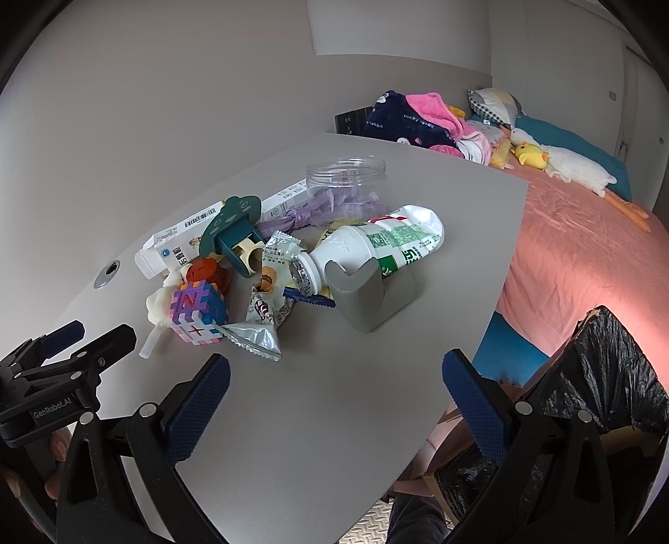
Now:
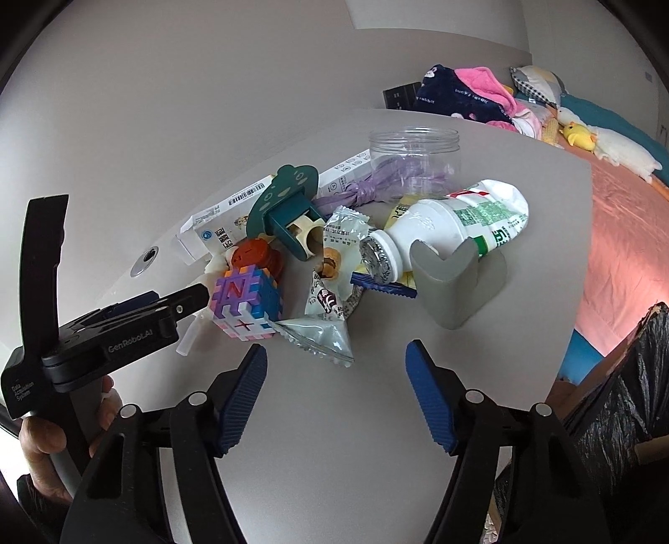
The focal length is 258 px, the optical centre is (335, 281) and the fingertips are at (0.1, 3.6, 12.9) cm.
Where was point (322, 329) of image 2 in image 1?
[257, 331]
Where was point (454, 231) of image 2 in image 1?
[365, 252]
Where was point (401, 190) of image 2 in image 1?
[332, 216]
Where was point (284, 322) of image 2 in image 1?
[228, 326]
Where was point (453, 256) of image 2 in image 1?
[357, 273]
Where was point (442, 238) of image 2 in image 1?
[353, 258]
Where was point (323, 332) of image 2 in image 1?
[258, 334]
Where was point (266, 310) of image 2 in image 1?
[214, 318]
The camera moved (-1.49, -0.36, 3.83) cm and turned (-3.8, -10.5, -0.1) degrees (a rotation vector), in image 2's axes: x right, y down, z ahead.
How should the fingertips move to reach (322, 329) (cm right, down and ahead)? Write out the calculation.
Same point in image 1: (257, 331)
Lens distortion: too large to triangulate
Estimated depth ≈ 13.4 cm
Right of the camera = (x − centre x) × depth ÷ focal length = (322 − 335) × 13.4 ÷ 258 = -0.7 cm
Down from the camera = (y − centre y) × depth ÷ focal length = (329 − 281) × 13.4 ÷ 258 = 2.5 cm
Offset = (right, down, depth) − fingertips = (-0.7, 2.5, 13.4) − (0.1, 3.6, 12.9) = (-0.8, -1.1, 0.5) cm
If I closed now, would that point be between the fingertips? maybe
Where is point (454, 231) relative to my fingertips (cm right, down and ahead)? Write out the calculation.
Same point in image 1: (365, 252)
Lens distortion: too large to triangulate
Estimated depth ≈ 13.5 cm
Right of the camera ≈ 6.8 cm
Down from the camera ≈ -2.9 cm
Offset = (right, down, depth) − fingertips = (6.8, -2.9, 13.5) − (0.1, 3.6, 12.9) = (6.7, -6.5, 0.6) cm
If I closed now, would that point be between the fingertips? no
